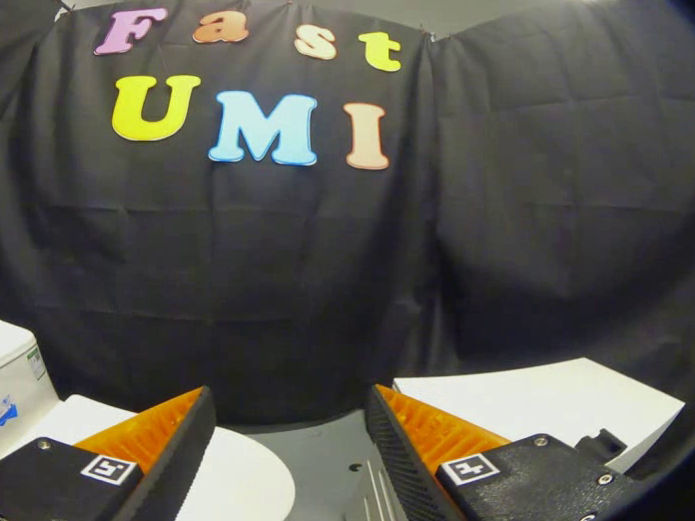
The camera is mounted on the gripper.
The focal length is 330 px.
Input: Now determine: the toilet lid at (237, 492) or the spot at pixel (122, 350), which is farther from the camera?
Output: The spot at pixel (122, 350)
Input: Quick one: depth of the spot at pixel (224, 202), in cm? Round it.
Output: 104 centimeters
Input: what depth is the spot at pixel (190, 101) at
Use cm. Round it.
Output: 98 centimeters
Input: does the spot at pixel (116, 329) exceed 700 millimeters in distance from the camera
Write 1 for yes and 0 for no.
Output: 1
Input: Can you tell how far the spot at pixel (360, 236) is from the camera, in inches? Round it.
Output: 48 inches
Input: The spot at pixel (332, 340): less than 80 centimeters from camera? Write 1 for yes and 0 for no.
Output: 0
